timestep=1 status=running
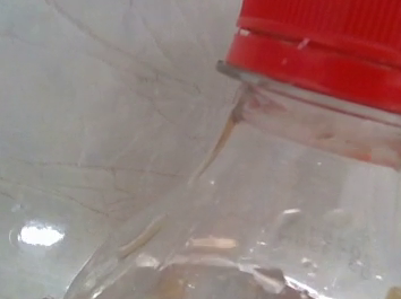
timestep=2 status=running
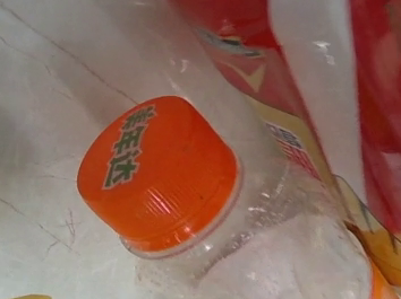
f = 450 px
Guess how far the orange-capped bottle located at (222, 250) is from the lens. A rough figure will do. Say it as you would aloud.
ten centimetres
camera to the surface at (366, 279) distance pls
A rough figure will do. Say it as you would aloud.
twelve centimetres
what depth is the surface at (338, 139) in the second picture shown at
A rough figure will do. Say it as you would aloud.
eight centimetres
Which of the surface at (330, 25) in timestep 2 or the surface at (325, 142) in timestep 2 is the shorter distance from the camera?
the surface at (330, 25) in timestep 2
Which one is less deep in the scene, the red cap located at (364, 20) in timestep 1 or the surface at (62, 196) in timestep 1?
the red cap located at (364, 20) in timestep 1
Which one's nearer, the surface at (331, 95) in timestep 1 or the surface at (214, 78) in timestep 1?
the surface at (331, 95) in timestep 1
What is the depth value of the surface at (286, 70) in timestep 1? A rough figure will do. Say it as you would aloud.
six centimetres
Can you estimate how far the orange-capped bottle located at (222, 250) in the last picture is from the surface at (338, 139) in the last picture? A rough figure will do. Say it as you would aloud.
four centimetres
